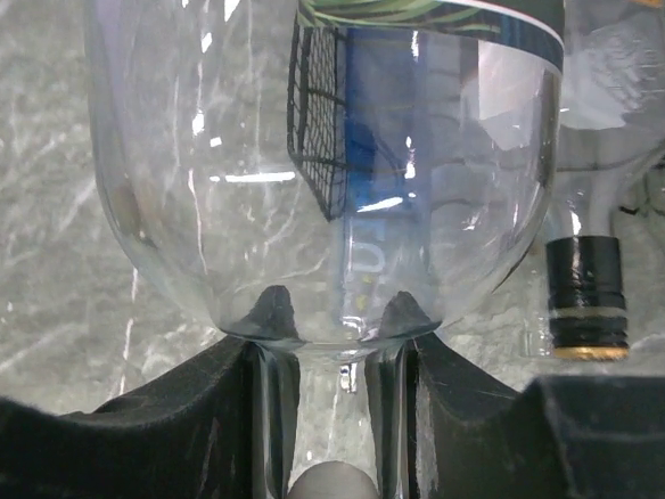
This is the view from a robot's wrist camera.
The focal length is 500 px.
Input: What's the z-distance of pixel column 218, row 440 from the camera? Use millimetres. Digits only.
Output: 78
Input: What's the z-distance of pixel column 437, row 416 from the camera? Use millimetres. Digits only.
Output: 64
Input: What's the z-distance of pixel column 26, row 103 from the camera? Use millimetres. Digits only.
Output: 431
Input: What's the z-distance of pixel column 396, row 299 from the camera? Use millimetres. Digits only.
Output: 96
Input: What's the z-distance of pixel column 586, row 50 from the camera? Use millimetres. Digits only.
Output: 205
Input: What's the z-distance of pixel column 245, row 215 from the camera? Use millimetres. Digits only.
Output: 93
